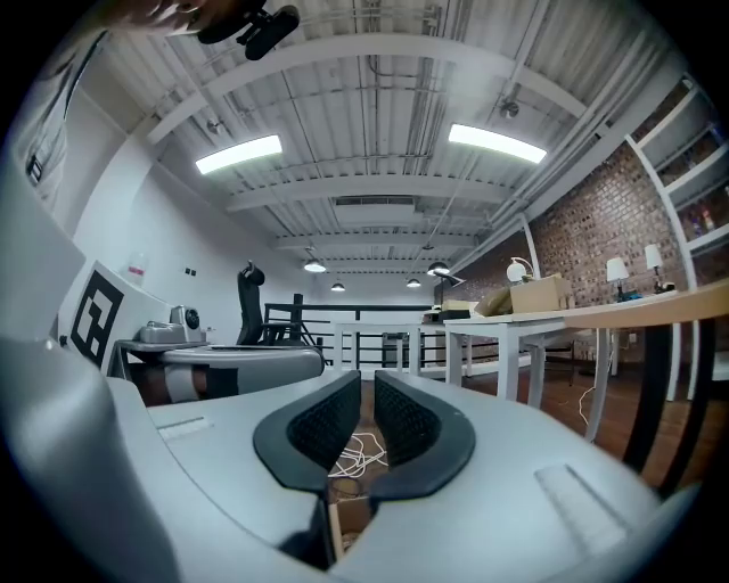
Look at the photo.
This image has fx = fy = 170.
**Question:** Let me know the depth of the spot at pixel (363, 295). Use m. Tell me briefly.
**Answer:** Roughly 5.62 m.

**Question:** Is it the case that the spot at pixel (221, 212) lies farther from the camera than the spot at pixel (433, 156)? Answer yes or no.
**Answer:** Yes

**Question:** Which has the lower depth value, the spot at pixel (394, 213) or the spot at pixel (381, 230)? Tell me briefly.
**Answer:** It looks like the spot at pixel (394, 213) is nearer.

**Question:** I need the actual distance from the spot at pixel (221, 212) to the spot at pixel (351, 441), not the on-screen one. Use m. Tell me briefly.
**Answer:** Approximately 3.88 m.

**Question:** The spot at pixel (351, 441) or the spot at pixel (490, 247): which one is farther away from the camera? Tell me briefly.
**Answer:** The farther one is the spot at pixel (490, 247).

